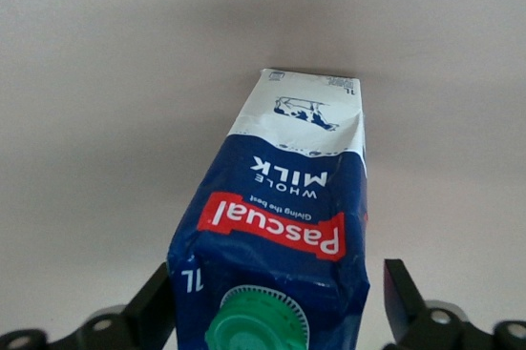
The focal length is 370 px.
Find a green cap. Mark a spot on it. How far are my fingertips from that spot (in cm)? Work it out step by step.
Where the fingertips would meet: pixel (283, 268), depth ≈ 16.4 cm
Green cap: pixel (257, 332), depth ≈ 12.0 cm
Forward = object depth − fingertip depth = 12.0 − 16.4 = -4.4 cm
Right of the fingertips ≈ -0.6 cm
Down from the fingertips ≈ 0.5 cm
Distance = √(forward² + right² + down²) = √((-4.4)² + (-0.6)² + 0.5²) = 4.5 cm
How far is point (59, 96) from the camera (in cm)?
30.6
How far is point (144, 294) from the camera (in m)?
0.123
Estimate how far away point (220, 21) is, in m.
0.269
